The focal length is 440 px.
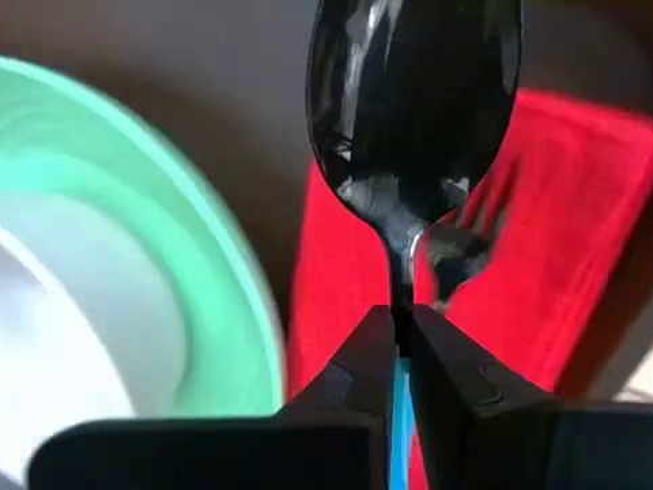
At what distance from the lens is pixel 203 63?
0.189 meters

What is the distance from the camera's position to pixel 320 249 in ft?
0.626

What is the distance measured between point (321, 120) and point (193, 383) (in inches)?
8.29

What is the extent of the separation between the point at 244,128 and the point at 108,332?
0.324ft

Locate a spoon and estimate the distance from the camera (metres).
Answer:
(415, 124), 0.088 metres

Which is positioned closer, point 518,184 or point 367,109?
point 367,109

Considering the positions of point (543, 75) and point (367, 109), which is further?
point (543, 75)

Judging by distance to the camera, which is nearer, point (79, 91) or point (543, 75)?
point (543, 75)

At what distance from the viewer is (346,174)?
0.307ft

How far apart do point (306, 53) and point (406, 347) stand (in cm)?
12.4

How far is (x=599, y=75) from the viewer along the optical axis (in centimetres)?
13.3

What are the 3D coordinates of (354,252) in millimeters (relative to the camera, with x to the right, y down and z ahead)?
(12, 3, 187)

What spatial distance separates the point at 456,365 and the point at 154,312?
6.77 inches

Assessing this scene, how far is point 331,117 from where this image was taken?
90mm

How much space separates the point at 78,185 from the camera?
23.7cm

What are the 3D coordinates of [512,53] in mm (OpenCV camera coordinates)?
(36, -37, 83)

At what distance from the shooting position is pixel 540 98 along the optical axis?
0.449 feet

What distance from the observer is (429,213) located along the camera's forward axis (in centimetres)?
9.5
